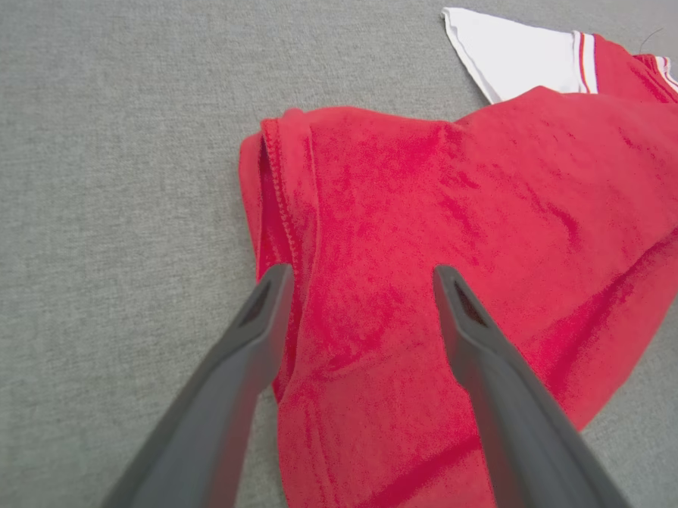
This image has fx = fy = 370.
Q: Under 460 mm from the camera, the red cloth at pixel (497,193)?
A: yes
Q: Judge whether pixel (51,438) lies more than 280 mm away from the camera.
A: no
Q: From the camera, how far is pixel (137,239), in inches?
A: 6.2 in
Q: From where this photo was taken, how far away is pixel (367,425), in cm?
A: 14.6 cm
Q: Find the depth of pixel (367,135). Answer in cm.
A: 17.8 cm
